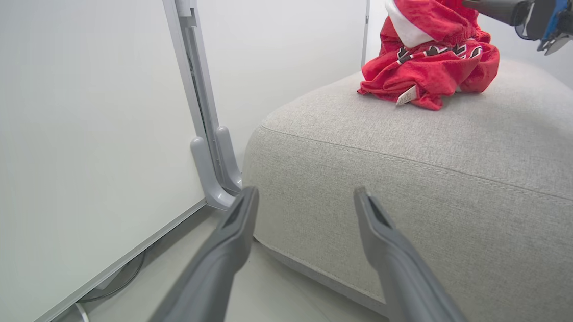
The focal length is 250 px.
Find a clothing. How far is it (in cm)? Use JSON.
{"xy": [447, 65], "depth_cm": 32.2}
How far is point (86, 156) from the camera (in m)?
0.404
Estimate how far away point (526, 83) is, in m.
0.458
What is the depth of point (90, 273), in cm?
44.9
